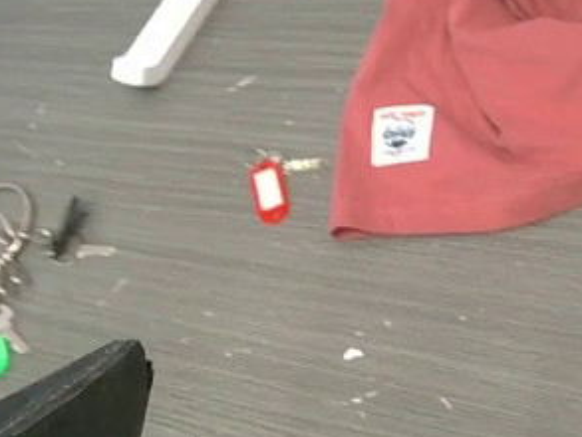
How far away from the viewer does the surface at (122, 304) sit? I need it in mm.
540 mm
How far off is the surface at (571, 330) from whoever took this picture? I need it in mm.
406 mm
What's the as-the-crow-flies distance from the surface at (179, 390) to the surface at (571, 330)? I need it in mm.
240 mm
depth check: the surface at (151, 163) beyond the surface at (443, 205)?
yes
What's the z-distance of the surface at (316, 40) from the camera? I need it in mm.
586 mm
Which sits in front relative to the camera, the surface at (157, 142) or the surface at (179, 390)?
the surface at (179, 390)
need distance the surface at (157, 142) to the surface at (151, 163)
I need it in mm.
19 mm
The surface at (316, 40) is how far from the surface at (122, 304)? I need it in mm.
236 mm
